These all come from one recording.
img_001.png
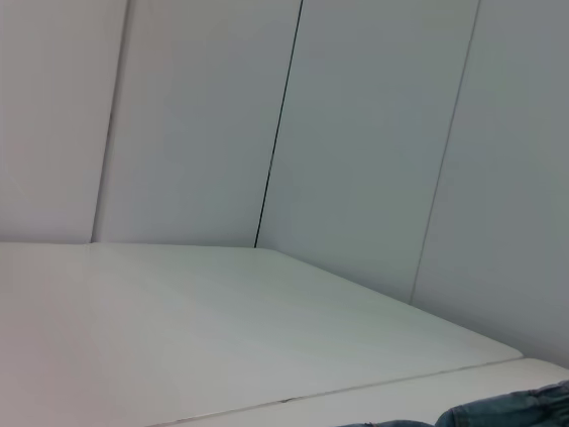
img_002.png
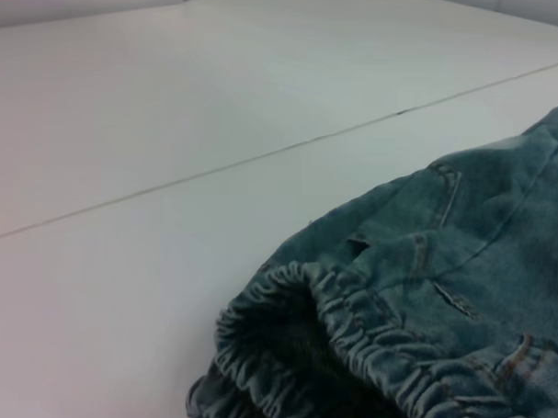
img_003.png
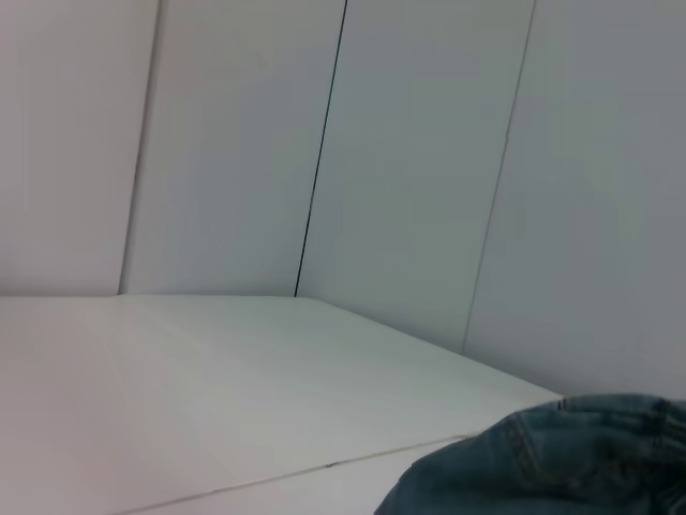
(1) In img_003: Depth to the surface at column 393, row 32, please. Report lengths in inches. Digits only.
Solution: 46.8
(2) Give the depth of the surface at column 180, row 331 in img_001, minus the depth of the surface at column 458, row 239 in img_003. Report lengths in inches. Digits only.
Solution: -15.3
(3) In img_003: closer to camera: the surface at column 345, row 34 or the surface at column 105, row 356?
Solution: surface at column 105, row 356
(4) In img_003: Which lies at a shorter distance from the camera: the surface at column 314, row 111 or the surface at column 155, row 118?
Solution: surface at column 155, row 118
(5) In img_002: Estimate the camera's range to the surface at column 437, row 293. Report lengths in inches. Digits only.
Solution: 12.3
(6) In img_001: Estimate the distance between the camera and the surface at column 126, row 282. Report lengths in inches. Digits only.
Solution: 33.8
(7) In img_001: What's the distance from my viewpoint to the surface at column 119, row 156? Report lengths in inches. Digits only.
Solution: 41.5
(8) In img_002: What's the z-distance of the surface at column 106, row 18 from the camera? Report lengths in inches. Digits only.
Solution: 36.4
